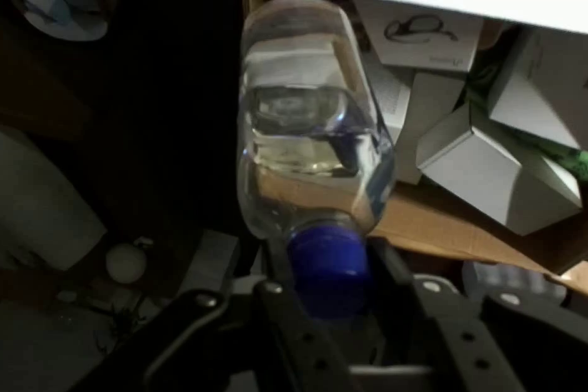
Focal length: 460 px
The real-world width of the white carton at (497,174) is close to 0.09m.
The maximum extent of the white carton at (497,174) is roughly 0.18m.
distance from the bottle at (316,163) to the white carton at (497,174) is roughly 0.41m
